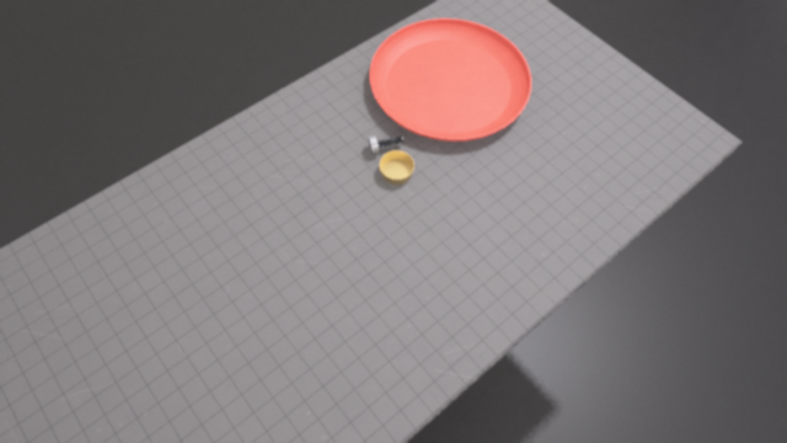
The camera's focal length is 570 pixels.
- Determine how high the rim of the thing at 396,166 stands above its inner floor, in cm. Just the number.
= 1.9
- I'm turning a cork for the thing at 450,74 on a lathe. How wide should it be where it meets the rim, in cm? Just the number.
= 26.8
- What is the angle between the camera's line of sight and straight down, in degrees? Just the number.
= 29
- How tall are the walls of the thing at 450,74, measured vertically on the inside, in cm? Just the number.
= 2.3
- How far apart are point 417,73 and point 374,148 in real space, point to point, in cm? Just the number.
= 19.1
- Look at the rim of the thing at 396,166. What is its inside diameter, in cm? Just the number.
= 5.2
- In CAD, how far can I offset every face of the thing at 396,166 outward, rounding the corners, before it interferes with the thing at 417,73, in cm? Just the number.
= 4.0
